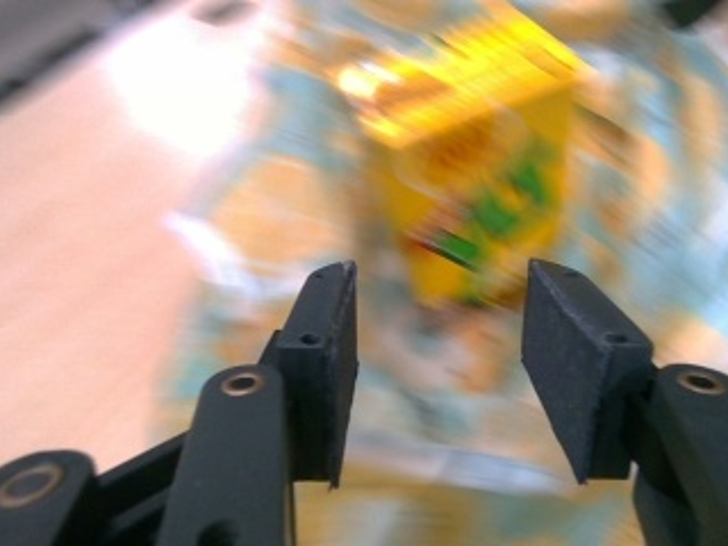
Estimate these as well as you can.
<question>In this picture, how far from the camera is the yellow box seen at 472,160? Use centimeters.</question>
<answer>Approximately 15.1 cm</answer>
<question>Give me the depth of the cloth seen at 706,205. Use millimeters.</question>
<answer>Approximately 220 mm</answer>
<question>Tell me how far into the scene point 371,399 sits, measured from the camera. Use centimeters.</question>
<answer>Approximately 20.3 cm</answer>
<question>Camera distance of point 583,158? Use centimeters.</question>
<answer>Approximately 25.3 cm</answer>
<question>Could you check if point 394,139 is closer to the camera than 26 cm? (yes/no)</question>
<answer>Yes</answer>
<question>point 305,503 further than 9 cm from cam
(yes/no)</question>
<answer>Yes</answer>
